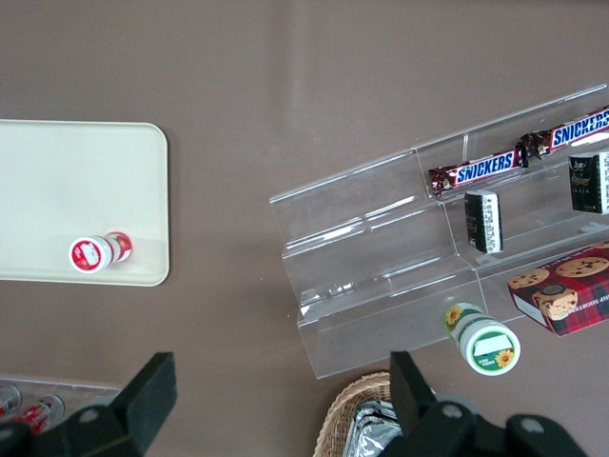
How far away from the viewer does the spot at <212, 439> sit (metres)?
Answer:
Roughly 0.644 metres from the viewpoint.
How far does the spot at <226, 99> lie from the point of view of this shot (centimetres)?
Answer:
That's 56.5 centimetres.
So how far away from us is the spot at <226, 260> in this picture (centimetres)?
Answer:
Around 59.9 centimetres.
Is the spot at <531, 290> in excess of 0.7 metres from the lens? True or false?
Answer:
False.
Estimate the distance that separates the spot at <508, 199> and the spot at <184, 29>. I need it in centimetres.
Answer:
Close to 53.8 centimetres.
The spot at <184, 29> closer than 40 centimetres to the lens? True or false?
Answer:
False.
